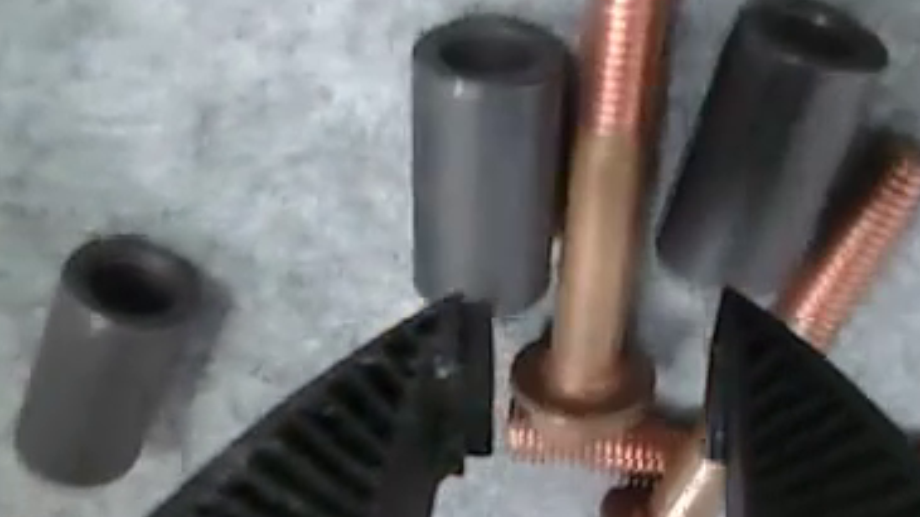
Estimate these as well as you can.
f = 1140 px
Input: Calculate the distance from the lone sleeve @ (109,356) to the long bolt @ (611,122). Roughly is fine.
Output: Approximately 7 centimetres.
